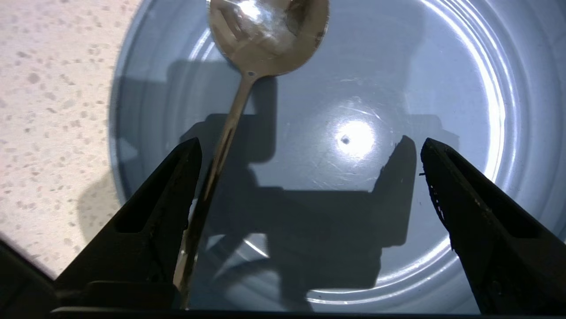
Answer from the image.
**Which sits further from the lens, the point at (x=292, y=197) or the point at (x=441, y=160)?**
point at (x=292, y=197)

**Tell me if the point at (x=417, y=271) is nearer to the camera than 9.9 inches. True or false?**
true

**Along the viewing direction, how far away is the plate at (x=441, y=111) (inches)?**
5.5

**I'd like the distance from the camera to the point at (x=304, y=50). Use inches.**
5.1

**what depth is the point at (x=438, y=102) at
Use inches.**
5.5

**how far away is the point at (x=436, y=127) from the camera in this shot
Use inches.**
5.5

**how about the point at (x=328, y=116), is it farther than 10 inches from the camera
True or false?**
false

